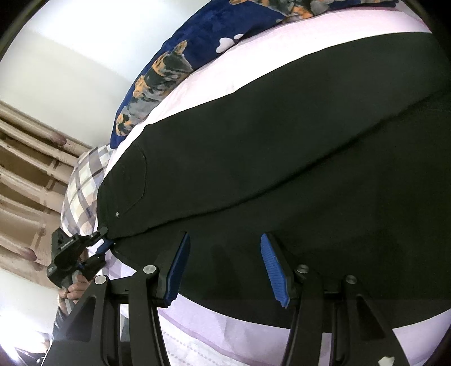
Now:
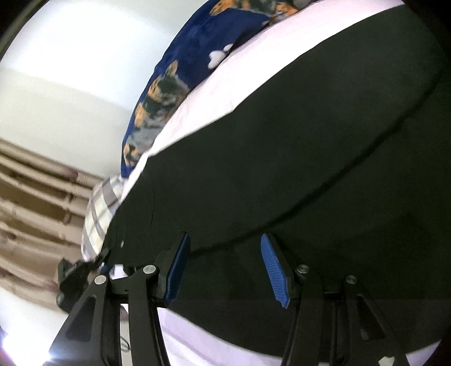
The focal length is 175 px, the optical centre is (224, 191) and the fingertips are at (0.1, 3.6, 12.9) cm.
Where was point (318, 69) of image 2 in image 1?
[319, 71]
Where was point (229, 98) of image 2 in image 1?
[231, 82]
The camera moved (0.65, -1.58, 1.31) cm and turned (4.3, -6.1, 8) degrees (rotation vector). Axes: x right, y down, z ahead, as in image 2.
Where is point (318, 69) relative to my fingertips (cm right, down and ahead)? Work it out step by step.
In image 1: (319, 71)
Lens distortion: too large to triangulate
Estimated depth ~ 11.5 cm
Right of the camera ~ 8.7 cm
Down from the camera ~ -11.4 cm
Offset = (right, down, depth) - fingertips = (8.7, -11.4, 11.5) - (0.1, 3.6, 12.9) = (8.6, -15.0, -1.4) cm
Would closing now pinch that exact spot? no
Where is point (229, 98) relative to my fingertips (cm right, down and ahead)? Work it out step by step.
In image 1: (231, 82)
Lens distortion: too large to triangulate
Estimated depth ~ 22.6 cm
Right of the camera ~ 0.6 cm
Down from the camera ~ -13.3 cm
Offset = (right, down, depth) - fingertips = (0.6, -13.3, 22.6) - (0.1, 3.6, 12.9) = (0.5, -16.9, 9.7) cm
Would closing now pinch that exact spot? no
